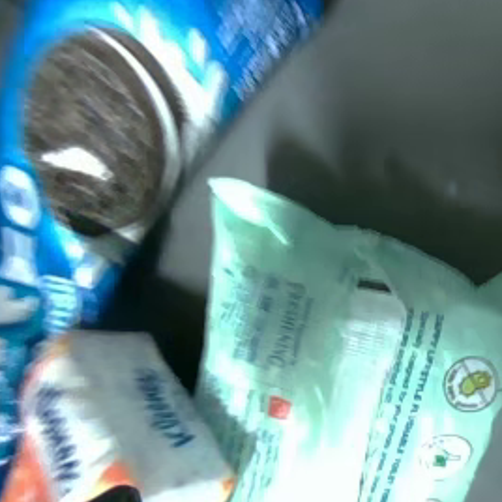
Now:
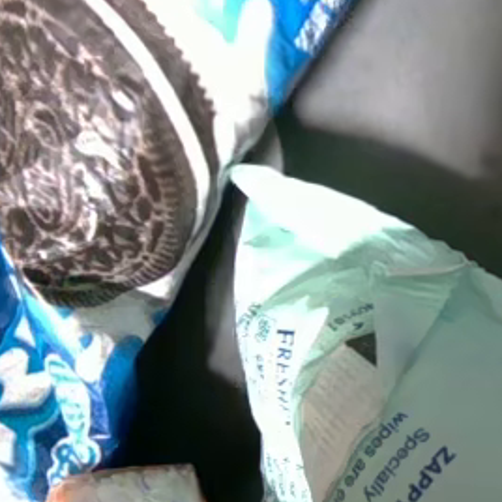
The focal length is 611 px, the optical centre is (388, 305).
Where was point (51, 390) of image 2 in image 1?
[39, 307]
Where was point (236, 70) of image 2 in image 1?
[201, 99]
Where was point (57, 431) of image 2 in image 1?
[39, 338]
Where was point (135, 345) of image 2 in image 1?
[119, 270]
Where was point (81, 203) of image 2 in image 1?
[107, 170]
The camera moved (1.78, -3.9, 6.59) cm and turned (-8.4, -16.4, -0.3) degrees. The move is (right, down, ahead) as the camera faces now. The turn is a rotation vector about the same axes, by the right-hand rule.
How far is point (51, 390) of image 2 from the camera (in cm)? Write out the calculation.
In image 1: (39, 307)
Lens distortion: small
Corrected for the turn = (39, 307) rotated by (8.4, 16.4, 0.3) degrees = (241, 220)
Shift in x = 241 - 51 = 190 px
Pixels from centre = 241 - 388 = -147 px
Depth = (focal length * move right - pixels from centre * move ahead) / shift = (611 * 1.78 - (-147) * 6.59) / 190 = (1087.58 - (-968.73)) / 190 = 2056.31 / 190 = 10.8 cm
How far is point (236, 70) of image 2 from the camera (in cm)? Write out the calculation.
In image 1: (201, 99)
Lens distortion: small
Corrected for the turn = (201, 99) rotated by (8.4, 16.4, 0.3) degrees = (377, 5)
Shift in x = 377 - 236 = 141 px
Pixels from centre = 377 - 388 = -11 px
Depth = (focal length * move right - pixels from centre * move ahead) / shift = (611 * 1.78 - (-11) * 6.59) / 141 = (1087.58 - (-72.49)) / 141 = 1160.07 / 141 = 8.2 cm
